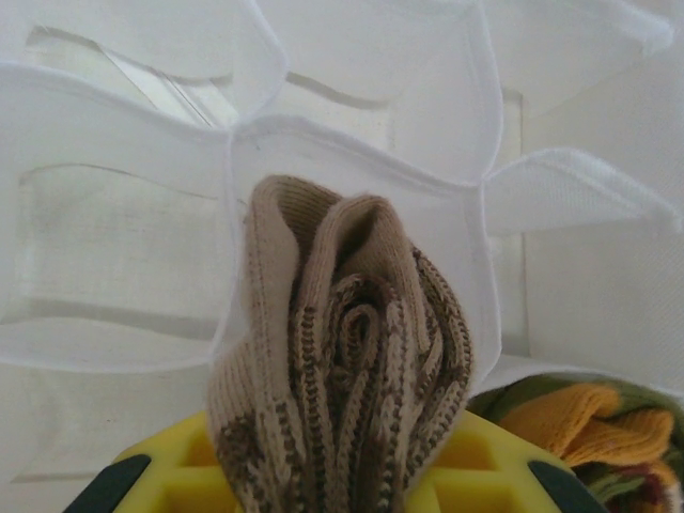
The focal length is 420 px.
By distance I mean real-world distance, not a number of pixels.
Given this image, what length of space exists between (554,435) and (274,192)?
9.5cm

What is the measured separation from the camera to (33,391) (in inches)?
6.66

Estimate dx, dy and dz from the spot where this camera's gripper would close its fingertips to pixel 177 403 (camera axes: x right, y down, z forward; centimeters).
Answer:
(-6.8, 2.7, 8.6)

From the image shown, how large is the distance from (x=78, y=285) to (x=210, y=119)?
3.69 inches

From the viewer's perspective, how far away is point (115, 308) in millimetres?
178

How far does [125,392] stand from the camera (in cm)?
17.6

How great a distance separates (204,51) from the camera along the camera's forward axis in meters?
0.19

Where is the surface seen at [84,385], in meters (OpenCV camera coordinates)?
(-0.104, 0.052, 0.173)

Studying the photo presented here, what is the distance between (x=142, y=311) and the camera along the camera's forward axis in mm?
180

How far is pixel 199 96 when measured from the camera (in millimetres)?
196

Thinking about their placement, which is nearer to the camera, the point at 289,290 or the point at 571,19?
the point at 289,290

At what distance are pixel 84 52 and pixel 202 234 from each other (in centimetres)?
9.6

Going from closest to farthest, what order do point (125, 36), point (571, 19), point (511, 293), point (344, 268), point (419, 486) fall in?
1. point (419, 486)
2. point (344, 268)
3. point (571, 19)
4. point (125, 36)
5. point (511, 293)

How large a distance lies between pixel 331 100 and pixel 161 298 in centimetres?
12.4

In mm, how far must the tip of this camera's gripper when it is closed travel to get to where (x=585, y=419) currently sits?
67

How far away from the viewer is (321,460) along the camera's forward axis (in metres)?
0.06

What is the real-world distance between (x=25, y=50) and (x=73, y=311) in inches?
4.45

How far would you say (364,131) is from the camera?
21.2cm

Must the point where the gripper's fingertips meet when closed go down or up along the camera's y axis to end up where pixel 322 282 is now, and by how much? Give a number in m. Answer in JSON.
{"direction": "up", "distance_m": 0.030}

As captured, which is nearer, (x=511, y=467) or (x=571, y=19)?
(x=511, y=467)

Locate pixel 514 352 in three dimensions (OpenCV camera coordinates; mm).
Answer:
(94, 48, 220)

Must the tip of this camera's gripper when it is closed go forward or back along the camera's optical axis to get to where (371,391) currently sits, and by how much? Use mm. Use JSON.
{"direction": "back", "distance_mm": 26}

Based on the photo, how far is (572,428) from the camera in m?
0.11

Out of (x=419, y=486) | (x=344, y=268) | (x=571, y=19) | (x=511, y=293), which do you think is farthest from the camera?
(x=511, y=293)

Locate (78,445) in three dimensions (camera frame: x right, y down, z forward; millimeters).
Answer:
(-105, 76, 170)

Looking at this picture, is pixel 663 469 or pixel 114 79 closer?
pixel 663 469

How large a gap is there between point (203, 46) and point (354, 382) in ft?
0.58
